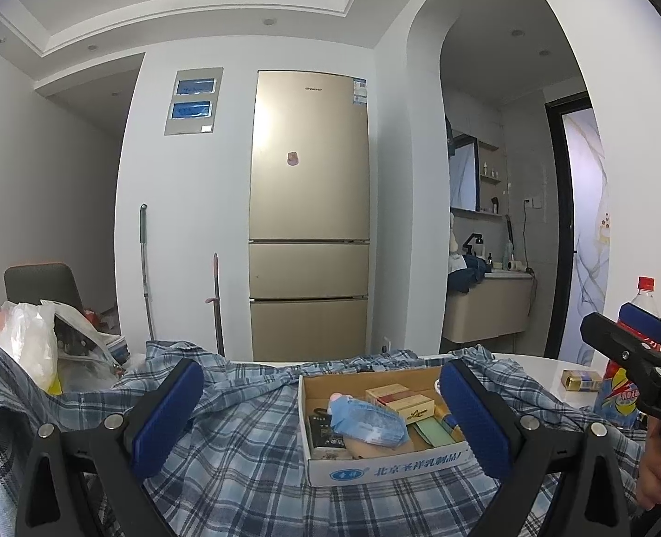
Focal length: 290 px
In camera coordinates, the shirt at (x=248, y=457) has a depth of 10 in.
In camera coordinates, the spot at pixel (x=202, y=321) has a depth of 63 in.
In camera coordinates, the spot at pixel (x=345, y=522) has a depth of 7 in.
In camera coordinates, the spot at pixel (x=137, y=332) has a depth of 59 in.
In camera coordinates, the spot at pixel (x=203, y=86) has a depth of 57 in.
